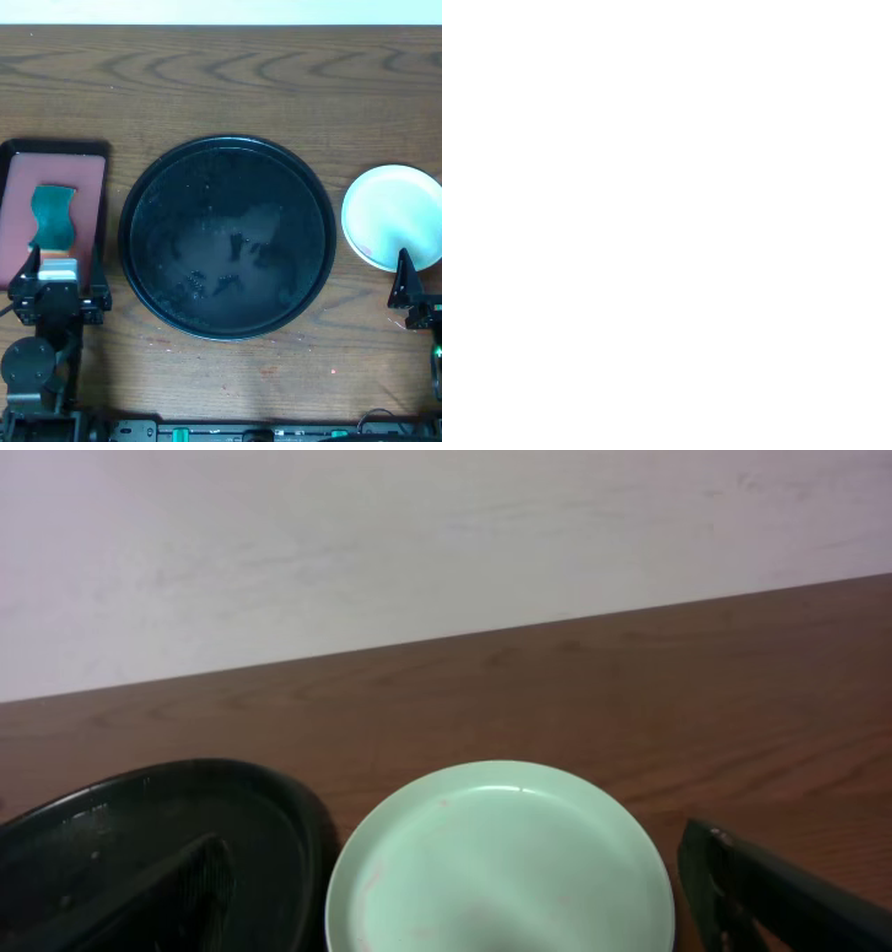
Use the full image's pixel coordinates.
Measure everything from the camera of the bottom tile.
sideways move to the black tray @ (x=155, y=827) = Left: 0.24 m
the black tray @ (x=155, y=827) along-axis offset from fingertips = 0.23 m
